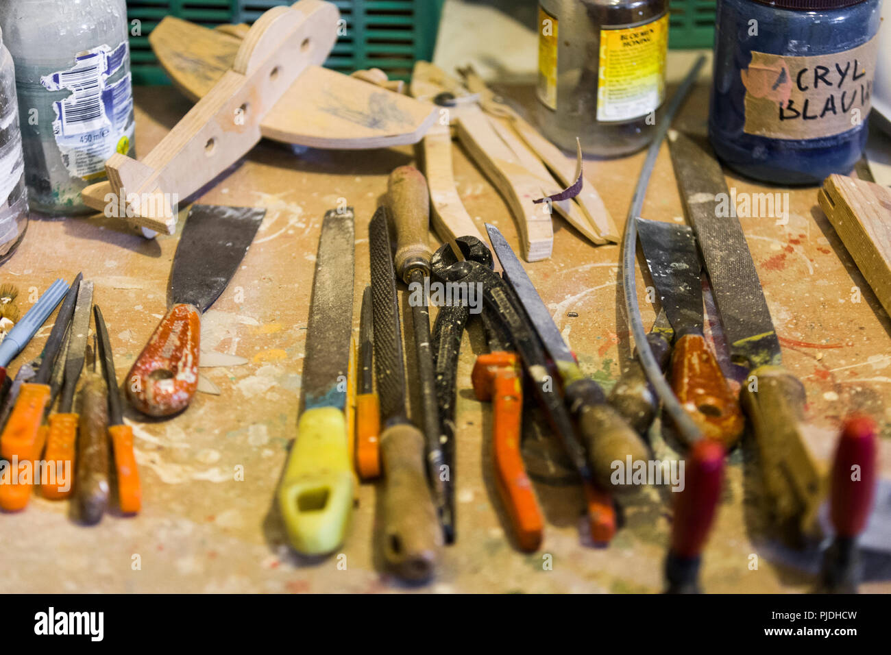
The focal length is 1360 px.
Prompt: Depth of the orange plastic handle at column 506, row 445 from the viewer in centimeters? Return JSON.
Response: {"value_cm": 78.6}

Prompt: How far away from the viewer does the paper label on jar at column 809, row 94 sit in centimeters? Return JSON.
Response: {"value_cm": 100.1}

Prompt: Which has the lower depth value, the yellow-green plastic handle at column 317, row 484 or the spot at pixel column 212, row 58? Return JSON.
Response: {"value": "yellow-green plastic handle at column 317, row 484"}

Prompt: Looking at this photo, what's the depth of the spot at pixel column 698, row 62 in centimeters? Return JSON.
Response: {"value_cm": 124.9}

Prompt: How far is the spot at pixel column 607, row 83 from me, looking through this camera in centimeters? Return JSON.
Response: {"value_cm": 106.8}

Prompt: What's the z-distance of the spot at pixel column 857, row 63 from the camera in centimeters? Return JSON.
Response: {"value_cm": 100.1}

Prompt: Based on this photo, what's the distance between the yellow-green plastic handle at column 317, row 484 and the spot at pixel column 607, row 83 in centimeters? Return JSON.
Response: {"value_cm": 46.7}

